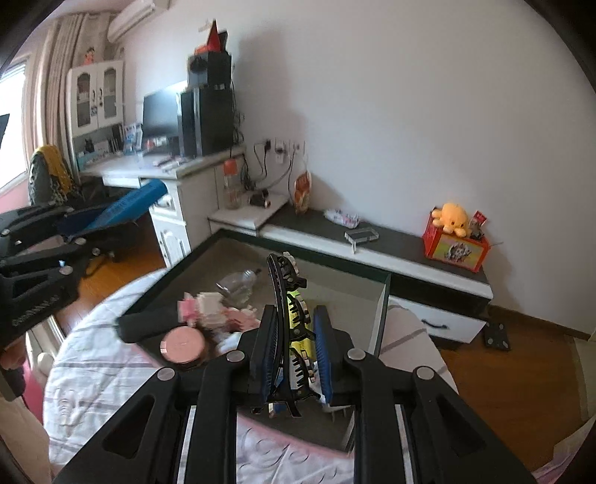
A string stretched from point (469,143) to the pink compact at (182,344) would measure 1266 mm.
Comparing the pink compact at (182,344) and the black hair clip at (287,309), the smaller distance from the camera belongs to the black hair clip.
Point (174,126) lies at roughly 1123 mm from the camera.
The camera is separated from point (342,271) by 319 mm.
Going straight from point (342,271) to the black hair clip at (287,309) covers 219 mm.
The depth of point (379,83) is 790 mm.
The distance between the lens and point (311,139) is 1072 mm.
Point (451,178) sits 890 mm from the camera.
